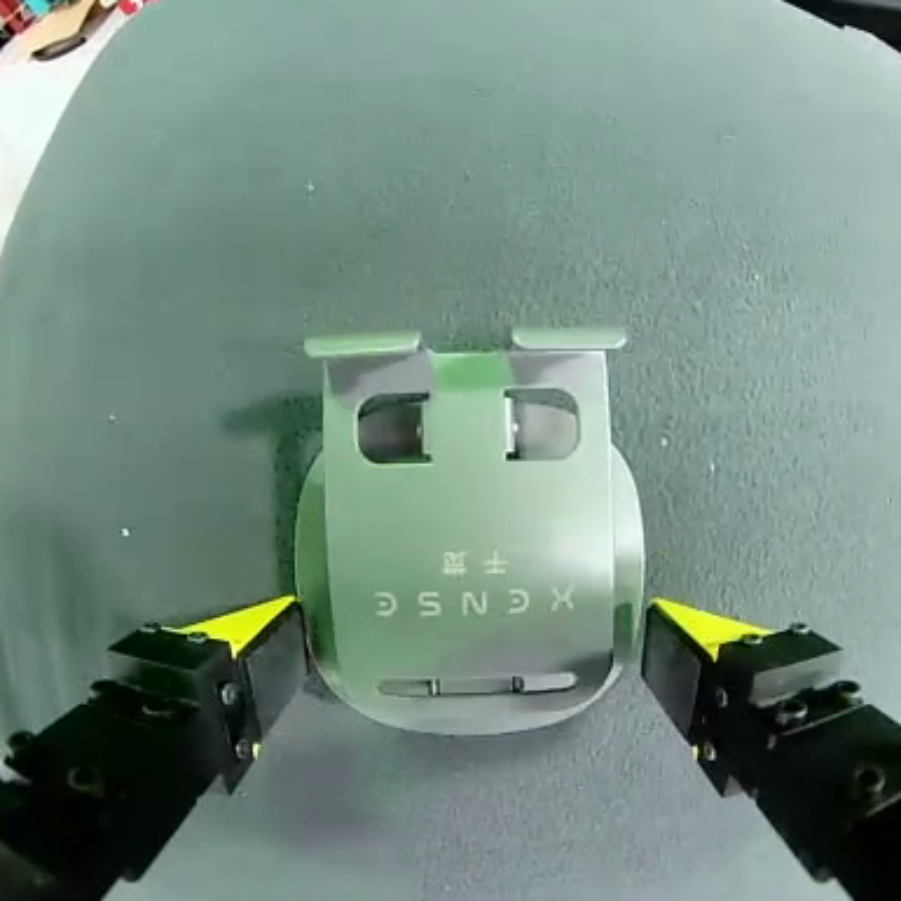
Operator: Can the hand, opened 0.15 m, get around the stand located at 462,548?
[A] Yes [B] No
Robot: A
